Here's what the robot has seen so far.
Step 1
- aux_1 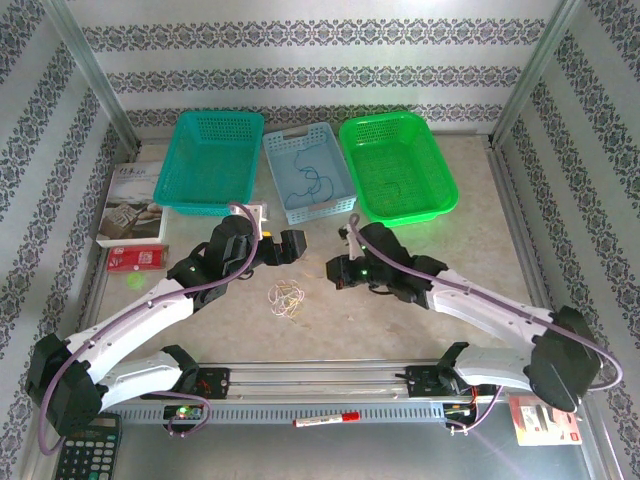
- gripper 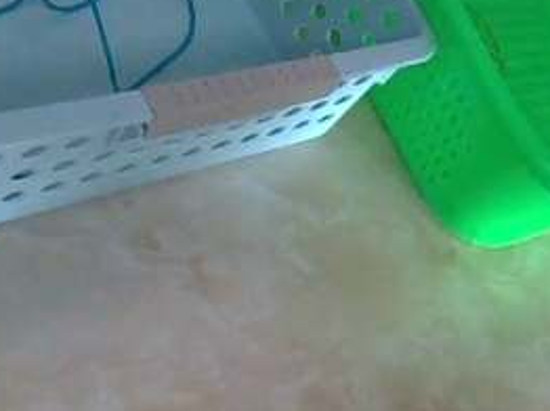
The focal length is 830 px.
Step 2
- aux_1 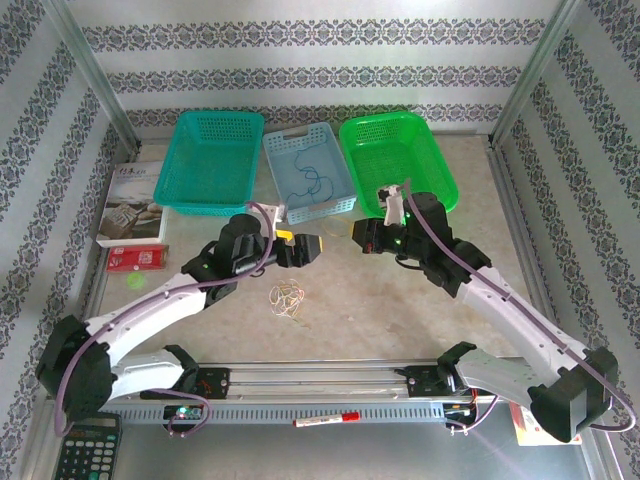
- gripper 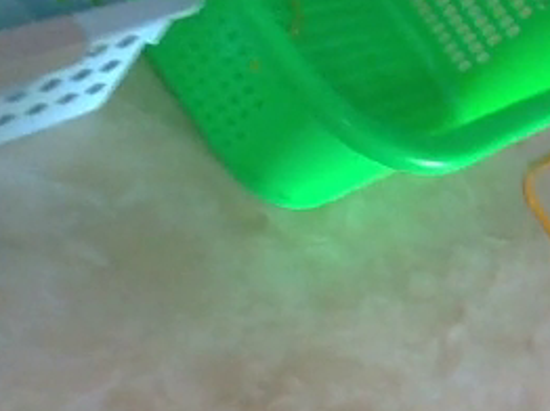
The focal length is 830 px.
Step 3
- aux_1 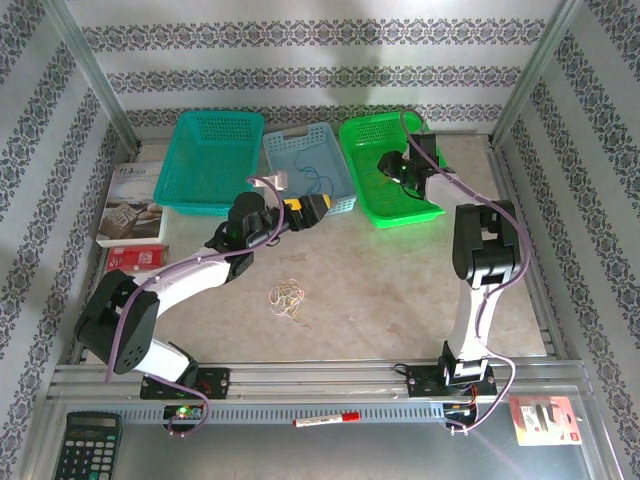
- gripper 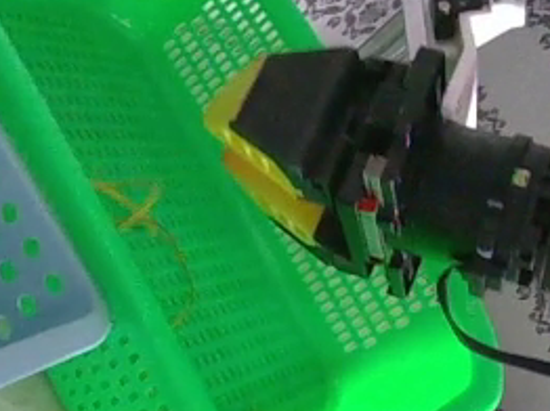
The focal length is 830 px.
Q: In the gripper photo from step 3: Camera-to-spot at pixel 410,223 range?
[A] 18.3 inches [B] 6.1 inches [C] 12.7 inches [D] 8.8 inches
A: C
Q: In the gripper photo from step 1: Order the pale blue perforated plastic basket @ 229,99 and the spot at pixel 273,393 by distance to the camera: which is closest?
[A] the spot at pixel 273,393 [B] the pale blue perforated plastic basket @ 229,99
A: B
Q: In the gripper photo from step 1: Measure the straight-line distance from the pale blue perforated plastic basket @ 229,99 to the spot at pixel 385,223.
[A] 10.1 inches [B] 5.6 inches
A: B
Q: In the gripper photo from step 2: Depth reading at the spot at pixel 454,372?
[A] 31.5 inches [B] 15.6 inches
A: B
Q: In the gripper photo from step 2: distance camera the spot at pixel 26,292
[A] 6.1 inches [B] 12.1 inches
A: B
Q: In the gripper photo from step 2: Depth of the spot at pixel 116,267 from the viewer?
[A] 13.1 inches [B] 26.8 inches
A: A
